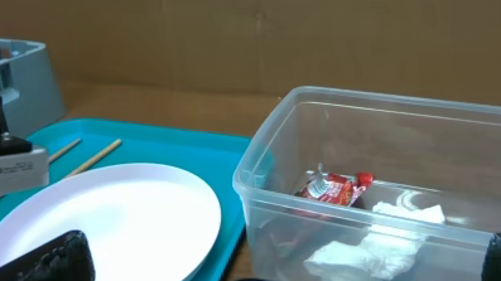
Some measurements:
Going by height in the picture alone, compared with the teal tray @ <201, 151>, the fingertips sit lower.
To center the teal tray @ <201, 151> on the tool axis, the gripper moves 0.102 m to the left and 0.182 m down.
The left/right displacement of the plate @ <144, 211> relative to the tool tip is 0.131 m to the left.
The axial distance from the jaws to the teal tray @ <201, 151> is 0.346 m.
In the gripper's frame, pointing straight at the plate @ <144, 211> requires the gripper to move down.
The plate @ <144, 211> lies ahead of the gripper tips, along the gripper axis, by 0.229 m.
